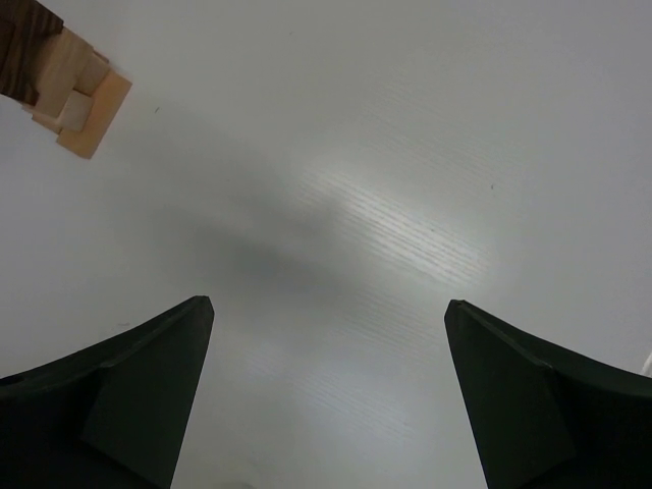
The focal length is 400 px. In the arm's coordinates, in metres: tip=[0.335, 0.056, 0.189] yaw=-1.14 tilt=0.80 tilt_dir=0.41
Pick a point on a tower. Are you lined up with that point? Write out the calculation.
Tower: pixel (64, 71)
Where the gripper would land if it went straight down: (324, 262)
Error right in the image ≈ -0.179 m
Error up in the image ≈ 0.140 m
Image right, in the arm's axes = (cos(yaw), sin(yaw)) = (cos(-1.14), sin(-1.14)) = (0.418, -0.909)
Image up, in the arm's axes = (-sin(yaw), cos(yaw)) = (0.909, 0.418)
Move = error right · image right + error up · image up = -0.179 · (0.418, -0.909) + 0.140 · (0.909, 0.418) = (0.052, 0.221) m
Goal = tip + move = (0.335, 0.056) + (0.052, 0.221) = (0.387, 0.277) m
Distance to move = √(0.052² + 0.221²) = 0.227 m
Lined up (within 0.02 m)? 0.227 ≥ 0.02, so no
